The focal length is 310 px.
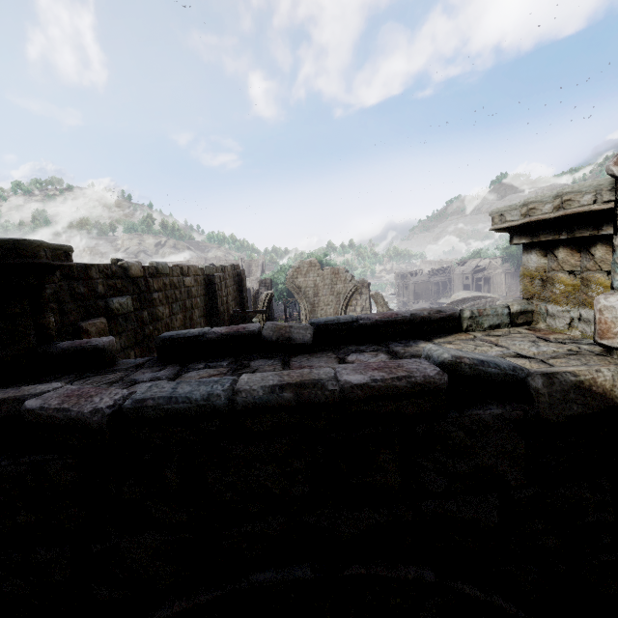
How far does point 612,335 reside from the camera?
2262mm

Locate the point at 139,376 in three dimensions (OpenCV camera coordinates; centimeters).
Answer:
(-157, 62, 287)

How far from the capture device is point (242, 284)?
1900cm

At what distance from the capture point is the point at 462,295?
220 feet

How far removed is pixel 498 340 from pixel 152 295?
27.6 feet

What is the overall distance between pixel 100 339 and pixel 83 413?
221cm

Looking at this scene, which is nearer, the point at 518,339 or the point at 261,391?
the point at 261,391

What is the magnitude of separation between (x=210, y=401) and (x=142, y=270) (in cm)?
765

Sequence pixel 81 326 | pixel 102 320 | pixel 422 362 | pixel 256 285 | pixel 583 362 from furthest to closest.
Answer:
1. pixel 256 285
2. pixel 102 320
3. pixel 81 326
4. pixel 583 362
5. pixel 422 362

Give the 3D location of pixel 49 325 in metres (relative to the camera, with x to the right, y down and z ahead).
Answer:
(-2.99, 0.19, 3.56)

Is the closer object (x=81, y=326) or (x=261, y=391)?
(x=261, y=391)

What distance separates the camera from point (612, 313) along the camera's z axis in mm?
2244

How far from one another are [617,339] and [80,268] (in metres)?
7.82

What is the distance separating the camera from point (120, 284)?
7.27 m

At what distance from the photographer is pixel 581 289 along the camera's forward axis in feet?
9.53

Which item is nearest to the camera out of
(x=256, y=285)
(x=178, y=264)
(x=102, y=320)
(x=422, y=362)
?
(x=422, y=362)

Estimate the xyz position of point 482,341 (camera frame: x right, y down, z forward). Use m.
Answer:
(1.71, 0.32, 3.05)

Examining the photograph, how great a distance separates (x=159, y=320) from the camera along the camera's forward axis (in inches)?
353

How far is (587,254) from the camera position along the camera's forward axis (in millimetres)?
2811

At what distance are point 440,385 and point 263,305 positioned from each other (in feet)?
73.1

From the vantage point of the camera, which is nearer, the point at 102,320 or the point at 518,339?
the point at 518,339

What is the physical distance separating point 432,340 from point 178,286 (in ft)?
29.9

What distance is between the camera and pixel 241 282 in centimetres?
1895
